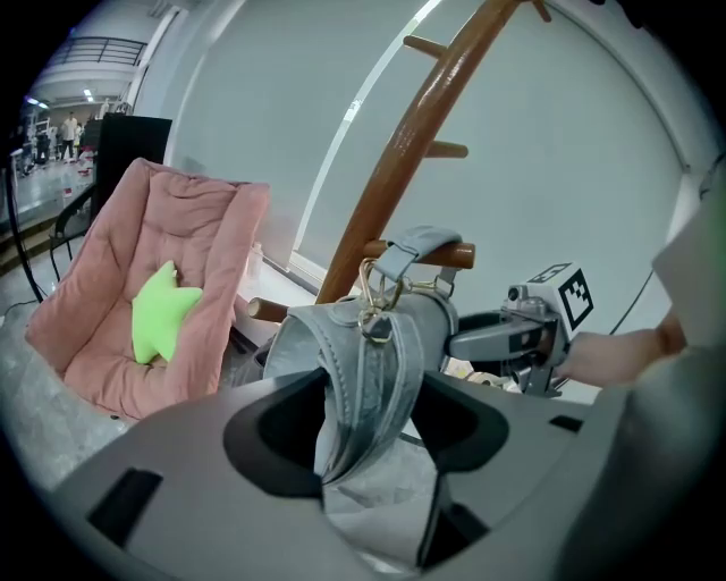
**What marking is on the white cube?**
Black-and-white square fiducial markers

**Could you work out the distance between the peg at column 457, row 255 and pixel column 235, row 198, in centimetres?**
approximately 72.0 centimeters

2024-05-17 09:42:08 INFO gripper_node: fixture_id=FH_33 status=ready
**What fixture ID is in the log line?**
FH_33

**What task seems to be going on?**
A grey bag is being hung on or taken off a rack's peg.

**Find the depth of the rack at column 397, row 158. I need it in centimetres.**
approximately 11.8 centimeters

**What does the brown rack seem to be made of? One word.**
Wood

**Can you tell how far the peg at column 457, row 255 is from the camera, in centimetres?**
approximately 10.3 centimeters

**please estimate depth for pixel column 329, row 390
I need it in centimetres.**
approximately 7.8 centimeters

